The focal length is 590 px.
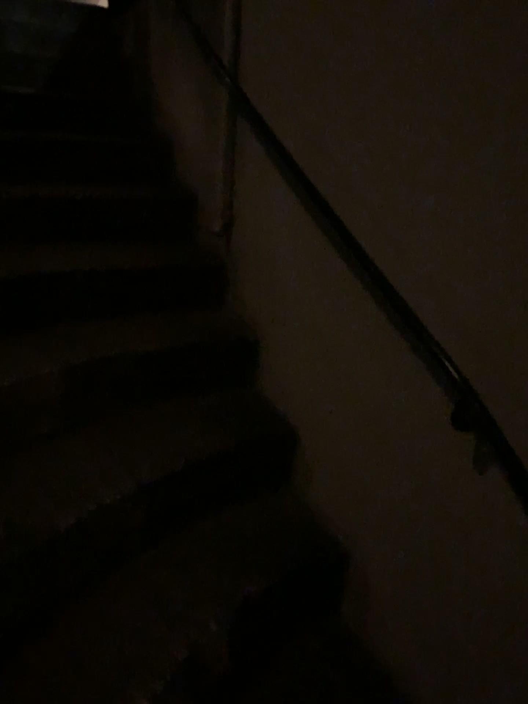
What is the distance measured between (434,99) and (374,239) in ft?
1.02

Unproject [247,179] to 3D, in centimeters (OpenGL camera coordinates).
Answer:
(-5, 54, -193)

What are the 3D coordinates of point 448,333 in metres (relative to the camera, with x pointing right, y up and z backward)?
(0.34, 0.02, -1.10)

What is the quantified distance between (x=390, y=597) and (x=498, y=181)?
92 cm

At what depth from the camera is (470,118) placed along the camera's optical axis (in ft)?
3.33

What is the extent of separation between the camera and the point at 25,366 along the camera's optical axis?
153cm

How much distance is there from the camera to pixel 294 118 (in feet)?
5.21

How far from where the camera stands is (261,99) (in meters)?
1.75

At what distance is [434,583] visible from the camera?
3.91 feet

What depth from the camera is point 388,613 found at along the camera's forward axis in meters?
1.35

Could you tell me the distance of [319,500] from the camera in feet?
5.21

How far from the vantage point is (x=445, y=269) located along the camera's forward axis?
109 cm

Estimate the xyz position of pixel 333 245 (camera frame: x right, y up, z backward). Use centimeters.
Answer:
(17, 24, -141)

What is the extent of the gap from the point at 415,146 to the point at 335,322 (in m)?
0.48

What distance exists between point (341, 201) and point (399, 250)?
26cm

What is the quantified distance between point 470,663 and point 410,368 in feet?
1.86

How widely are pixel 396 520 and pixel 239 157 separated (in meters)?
1.27

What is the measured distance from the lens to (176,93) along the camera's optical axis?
2.43m
